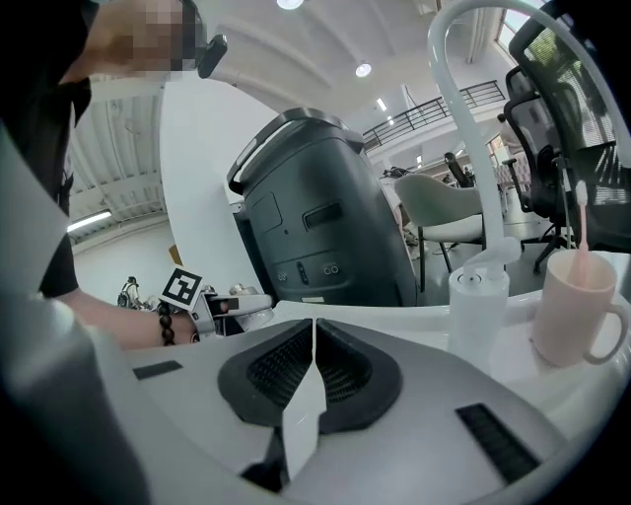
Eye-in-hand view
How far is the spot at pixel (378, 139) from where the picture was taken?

422.9 centimeters, roughly.

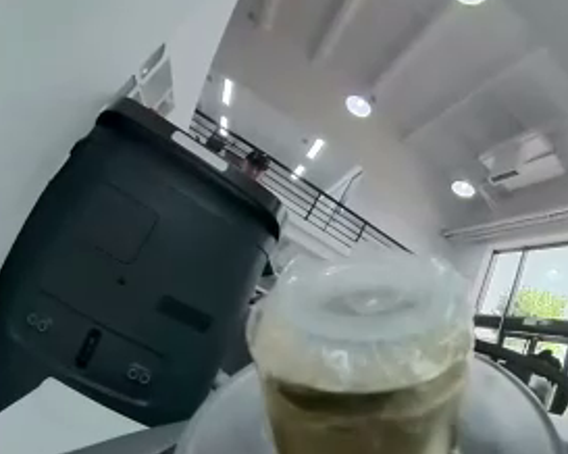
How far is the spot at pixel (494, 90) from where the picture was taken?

408.4 centimeters, roughly.

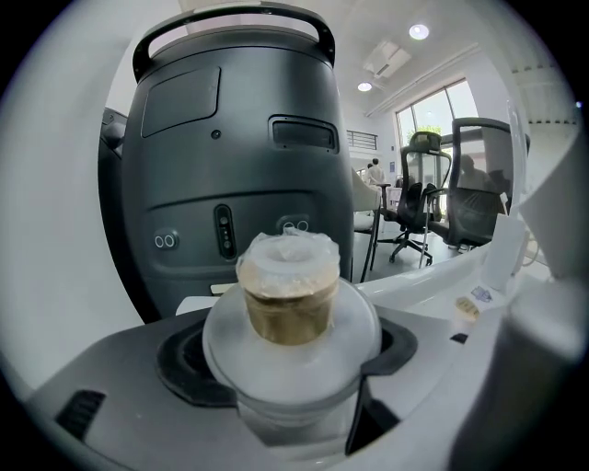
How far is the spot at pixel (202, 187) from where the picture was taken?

18.2 centimeters, roughly.

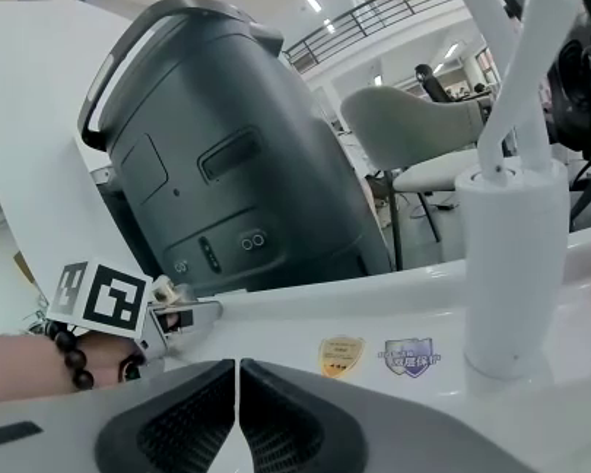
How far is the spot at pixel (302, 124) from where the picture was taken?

38.5 centimeters, roughly.

